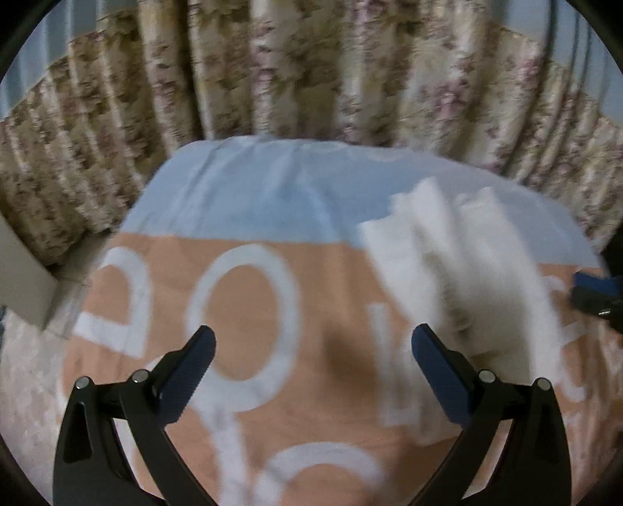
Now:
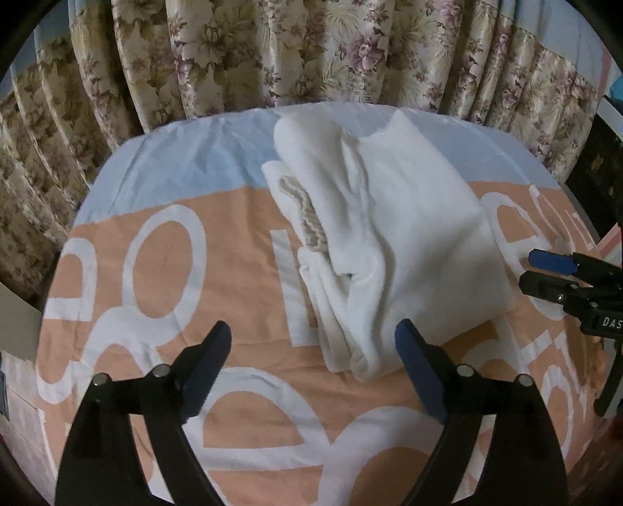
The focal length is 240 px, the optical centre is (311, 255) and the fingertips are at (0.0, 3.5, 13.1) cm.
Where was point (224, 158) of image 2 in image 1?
[312, 199]
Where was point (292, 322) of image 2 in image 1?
[385, 403]
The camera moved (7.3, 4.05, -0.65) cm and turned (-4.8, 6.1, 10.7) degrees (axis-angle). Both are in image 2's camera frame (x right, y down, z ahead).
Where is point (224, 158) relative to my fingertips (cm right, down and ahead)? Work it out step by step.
In image 1: (312, 199)
Lens distortion: too large to triangulate
Estimated depth ~ 28.6 cm
Right of the camera ~ -11.6 cm
Down from the camera ~ -13.0 cm
From the fingertips = (right, down, depth) - fingertips = (-11.6, -13.0, 28.6) - (0.0, 3.5, 13.1) = (-11.6, -16.5, 15.5) cm
Between the fingers? no
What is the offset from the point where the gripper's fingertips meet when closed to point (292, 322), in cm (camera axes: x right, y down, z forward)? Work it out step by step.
In image 1: (385, 403)
Lens distortion: too large to triangulate
Estimated depth ~ 17.6 cm
Right of the camera = (x - centre x) * depth / focal length = (292 - 311) * 17.6 / 240 = -1.4 cm
Down from the camera = (y - centre y) * depth / focal length = (322 - 255) * 17.6 / 240 = 4.9 cm
From the fingertips = (right, down, depth) - fingertips = (-1.4, 4.9, 17.6) - (0.0, 3.5, 13.1) = (-1.4, 1.4, 4.5) cm
Between the fingers? no
